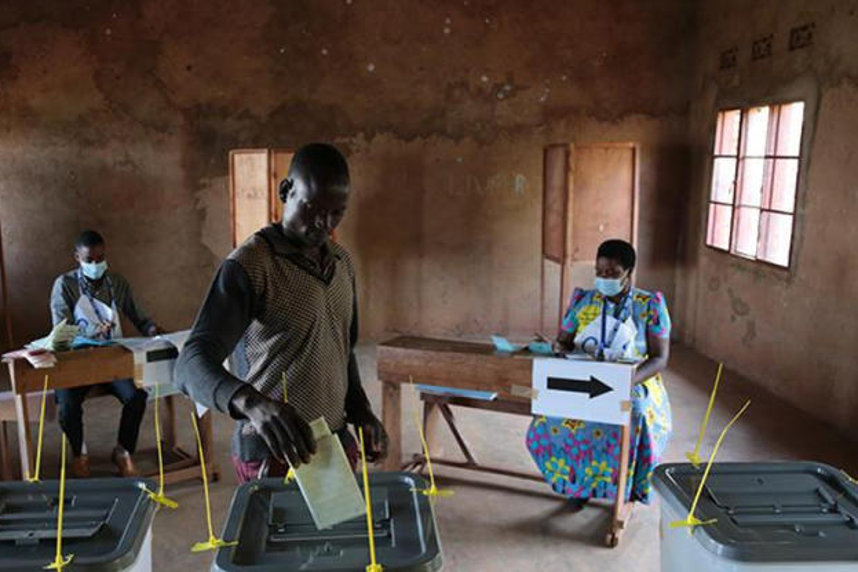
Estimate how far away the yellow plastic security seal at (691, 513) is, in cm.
148.0
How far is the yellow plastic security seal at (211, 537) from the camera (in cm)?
137.7
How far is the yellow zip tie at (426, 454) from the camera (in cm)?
155.6
